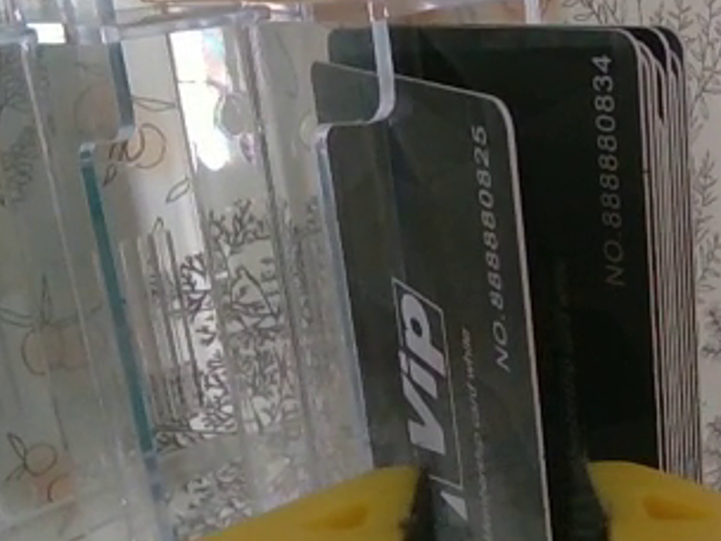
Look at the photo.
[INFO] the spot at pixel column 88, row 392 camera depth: 20.3cm.
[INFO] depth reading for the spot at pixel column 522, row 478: 11.5cm.
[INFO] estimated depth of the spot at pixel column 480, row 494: 12.3cm.
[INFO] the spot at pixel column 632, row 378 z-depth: 10.9cm.
